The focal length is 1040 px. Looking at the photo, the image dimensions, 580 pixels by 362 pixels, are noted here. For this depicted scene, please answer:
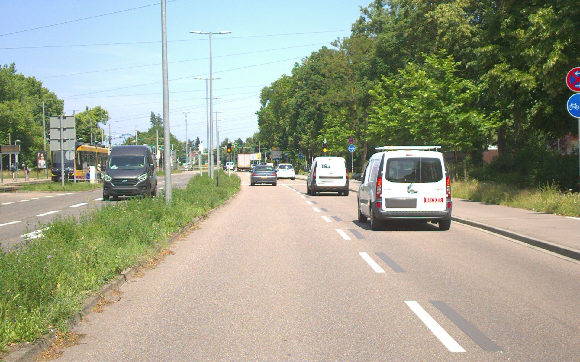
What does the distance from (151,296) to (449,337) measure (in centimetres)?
385

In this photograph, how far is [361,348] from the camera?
843 centimetres

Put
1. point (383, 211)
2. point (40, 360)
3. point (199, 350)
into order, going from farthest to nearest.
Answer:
point (383, 211) > point (199, 350) > point (40, 360)

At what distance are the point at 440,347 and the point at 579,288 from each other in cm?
451

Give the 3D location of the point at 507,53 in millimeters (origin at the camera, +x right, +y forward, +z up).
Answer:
(9507, 44833, 5334)

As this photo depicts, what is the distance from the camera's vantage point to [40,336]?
7992mm

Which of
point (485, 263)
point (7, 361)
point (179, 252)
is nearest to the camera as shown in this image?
point (7, 361)

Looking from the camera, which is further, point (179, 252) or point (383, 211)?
point (383, 211)

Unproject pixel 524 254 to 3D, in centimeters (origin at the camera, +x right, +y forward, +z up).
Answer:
(393, 1718, -127)

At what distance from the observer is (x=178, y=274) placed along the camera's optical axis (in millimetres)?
13842

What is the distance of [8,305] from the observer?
8315 millimetres

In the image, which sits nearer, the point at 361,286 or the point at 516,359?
the point at 516,359

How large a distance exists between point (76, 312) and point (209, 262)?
6.39m

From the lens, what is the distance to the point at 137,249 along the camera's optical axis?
14.8 metres

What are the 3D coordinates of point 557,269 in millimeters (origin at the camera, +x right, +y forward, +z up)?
(3823, 14696, -1305)

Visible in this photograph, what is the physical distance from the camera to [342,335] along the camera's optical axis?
30.2ft

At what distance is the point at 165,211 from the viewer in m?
20.8

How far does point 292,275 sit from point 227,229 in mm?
9166

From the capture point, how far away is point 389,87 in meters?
67.8

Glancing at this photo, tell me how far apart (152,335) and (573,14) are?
985 inches

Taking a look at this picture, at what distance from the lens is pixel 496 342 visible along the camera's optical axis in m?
8.68

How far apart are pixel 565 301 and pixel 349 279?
3.01 metres

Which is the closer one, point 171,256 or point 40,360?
point 40,360
